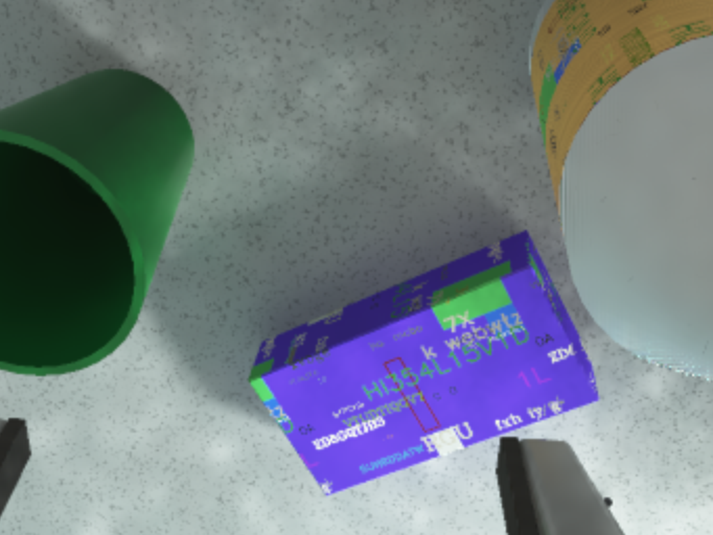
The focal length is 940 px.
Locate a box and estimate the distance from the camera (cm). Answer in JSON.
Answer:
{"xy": [425, 366], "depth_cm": 34.4}

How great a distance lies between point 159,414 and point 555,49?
9.20 inches

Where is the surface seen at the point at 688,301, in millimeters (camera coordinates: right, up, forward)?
(57, -6, 163)

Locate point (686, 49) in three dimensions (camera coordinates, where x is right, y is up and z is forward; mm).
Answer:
(66, 43, 190)

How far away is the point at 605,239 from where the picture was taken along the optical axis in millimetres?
182

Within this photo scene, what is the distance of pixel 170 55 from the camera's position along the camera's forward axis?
1.086ft

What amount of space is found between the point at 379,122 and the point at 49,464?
223mm

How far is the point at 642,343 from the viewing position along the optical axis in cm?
18.7

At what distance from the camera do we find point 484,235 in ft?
1.148

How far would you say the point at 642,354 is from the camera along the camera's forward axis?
0.645 ft

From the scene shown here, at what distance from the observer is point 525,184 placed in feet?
1.113

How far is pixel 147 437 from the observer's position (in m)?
0.410

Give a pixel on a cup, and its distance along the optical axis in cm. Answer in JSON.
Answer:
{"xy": [38, 226], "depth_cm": 32.5}

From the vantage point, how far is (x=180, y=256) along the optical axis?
367 millimetres
